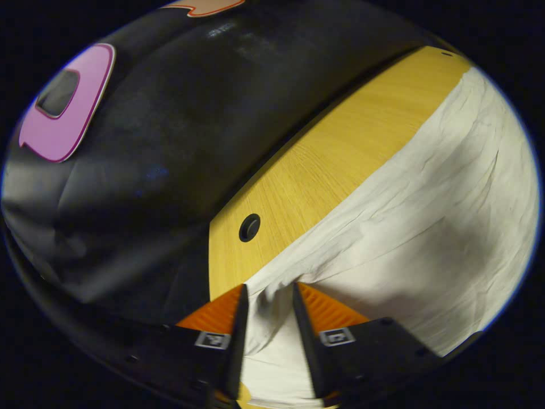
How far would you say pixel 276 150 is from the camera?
0.351m

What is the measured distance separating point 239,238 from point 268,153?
0.196 metres

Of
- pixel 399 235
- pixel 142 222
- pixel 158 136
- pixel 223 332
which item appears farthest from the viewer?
pixel 142 222

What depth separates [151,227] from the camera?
0.355 meters

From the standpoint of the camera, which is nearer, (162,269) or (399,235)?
(399,235)

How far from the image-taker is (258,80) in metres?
0.228

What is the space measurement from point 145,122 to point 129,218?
0.240 meters

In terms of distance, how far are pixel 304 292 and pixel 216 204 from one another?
32.6 centimetres

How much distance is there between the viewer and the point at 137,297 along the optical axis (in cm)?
32.4

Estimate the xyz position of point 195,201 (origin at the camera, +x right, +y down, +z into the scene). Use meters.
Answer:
(-0.166, -0.008, 0.368)

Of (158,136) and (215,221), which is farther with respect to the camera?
(215,221)

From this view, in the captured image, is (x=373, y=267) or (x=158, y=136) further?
(x=158, y=136)

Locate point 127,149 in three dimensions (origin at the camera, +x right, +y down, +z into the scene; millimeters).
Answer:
(-243, -106, 220)

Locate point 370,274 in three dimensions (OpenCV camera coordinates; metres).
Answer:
(0.083, 0.066, 0.126)

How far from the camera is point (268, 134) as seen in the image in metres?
0.318

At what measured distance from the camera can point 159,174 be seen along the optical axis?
28.5 centimetres

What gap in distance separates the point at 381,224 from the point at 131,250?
0.496 m

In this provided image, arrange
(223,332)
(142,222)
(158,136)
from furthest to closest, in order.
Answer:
(142,222) > (158,136) > (223,332)

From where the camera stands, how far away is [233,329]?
76 mm

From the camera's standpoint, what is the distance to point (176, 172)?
11.81 inches

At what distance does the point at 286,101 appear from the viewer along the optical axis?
275mm

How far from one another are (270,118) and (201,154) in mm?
143

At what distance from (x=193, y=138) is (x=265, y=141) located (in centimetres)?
13.3
